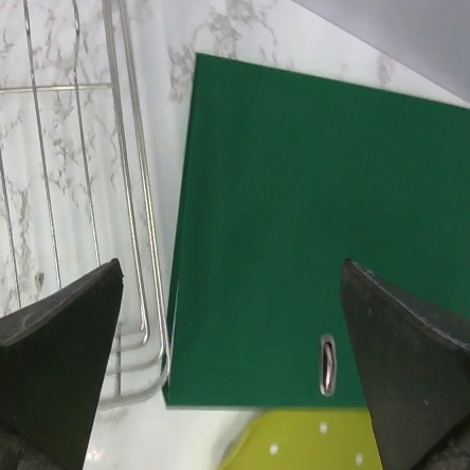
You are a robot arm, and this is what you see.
Q1. Does the green plate seen at (x=311, y=444) lie closer than 67 centimetres to the tips of the claw?
A1. yes

